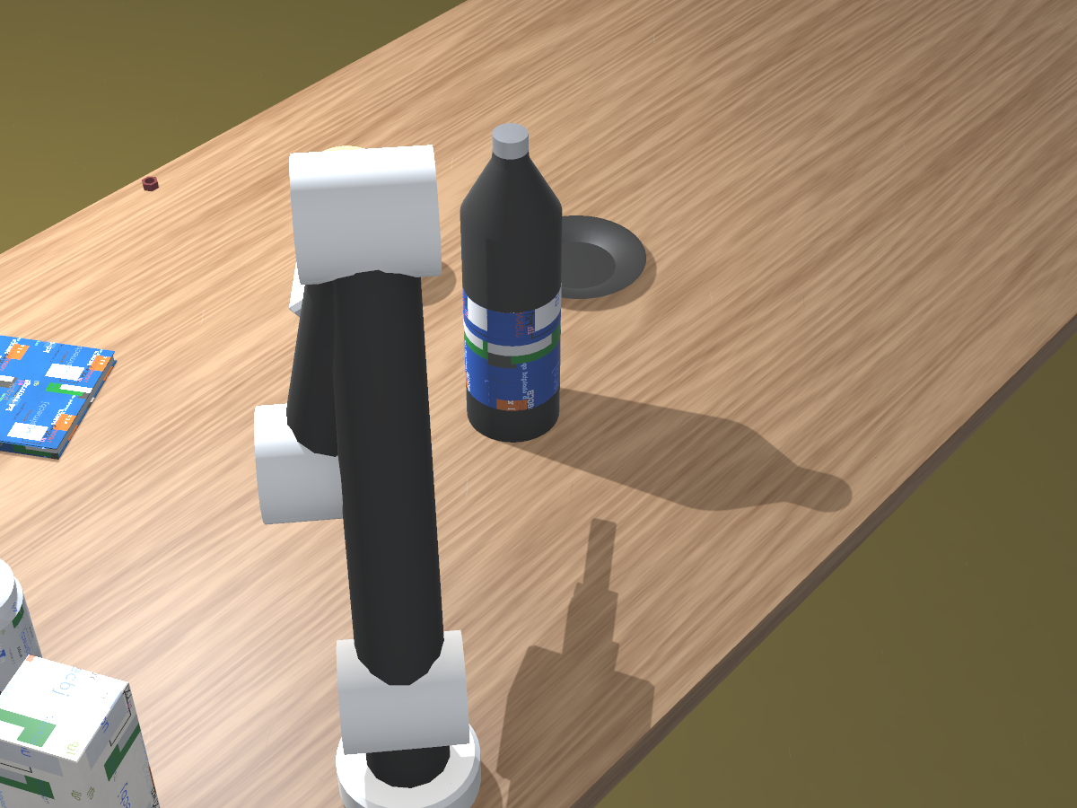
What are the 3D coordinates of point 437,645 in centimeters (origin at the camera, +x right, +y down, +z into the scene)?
(-7.1, 17.1, 121.0)

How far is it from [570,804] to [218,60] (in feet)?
8.604

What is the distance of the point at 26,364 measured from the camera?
165.6 centimetres

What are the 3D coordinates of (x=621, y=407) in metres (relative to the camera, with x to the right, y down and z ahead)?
(0.079, 0.003, 1.631)

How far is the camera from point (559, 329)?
5.075 ft

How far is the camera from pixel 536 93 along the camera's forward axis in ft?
6.700

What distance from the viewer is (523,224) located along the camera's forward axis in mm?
1437

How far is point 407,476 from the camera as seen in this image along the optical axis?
114.1cm

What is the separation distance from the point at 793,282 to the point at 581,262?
22.2 cm

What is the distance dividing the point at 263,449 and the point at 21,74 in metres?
2.668

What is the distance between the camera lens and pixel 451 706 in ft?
3.954

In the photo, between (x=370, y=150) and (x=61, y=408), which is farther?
(x=61, y=408)

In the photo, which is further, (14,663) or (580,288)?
(580,288)

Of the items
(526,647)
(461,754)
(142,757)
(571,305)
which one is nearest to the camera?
(142,757)

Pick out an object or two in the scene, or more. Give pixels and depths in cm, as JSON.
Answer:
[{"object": "bottle", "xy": [512, 294], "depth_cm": 147.6}]

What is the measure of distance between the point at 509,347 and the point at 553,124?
55.2cm

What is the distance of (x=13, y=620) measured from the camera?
1321 millimetres

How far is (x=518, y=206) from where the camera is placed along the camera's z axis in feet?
4.698
